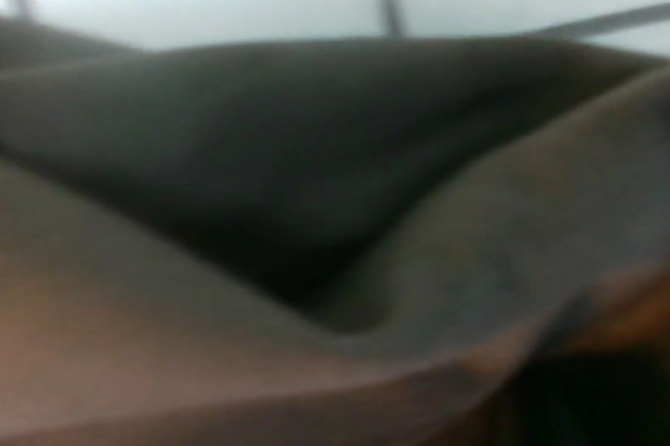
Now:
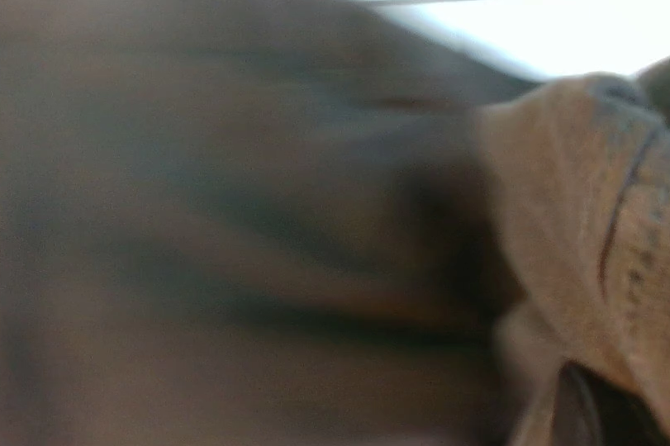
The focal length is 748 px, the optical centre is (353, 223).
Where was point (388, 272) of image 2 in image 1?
out of view
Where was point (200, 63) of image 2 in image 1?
out of view
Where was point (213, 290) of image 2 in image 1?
out of view
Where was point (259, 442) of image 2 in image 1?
out of view
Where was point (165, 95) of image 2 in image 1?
out of view
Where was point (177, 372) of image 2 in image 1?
out of view
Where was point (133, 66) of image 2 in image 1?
out of view
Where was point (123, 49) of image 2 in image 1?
out of view
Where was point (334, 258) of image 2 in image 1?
out of view
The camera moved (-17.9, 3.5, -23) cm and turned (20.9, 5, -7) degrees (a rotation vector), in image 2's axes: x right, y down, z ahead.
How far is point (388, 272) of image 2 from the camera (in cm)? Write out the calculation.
In image 1: out of view, so can't triangulate
Estimated depth ~ 25.8 cm
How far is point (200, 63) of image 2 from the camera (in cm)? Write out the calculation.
In image 1: out of view, so can't triangulate
Estimated depth ~ 28.8 cm
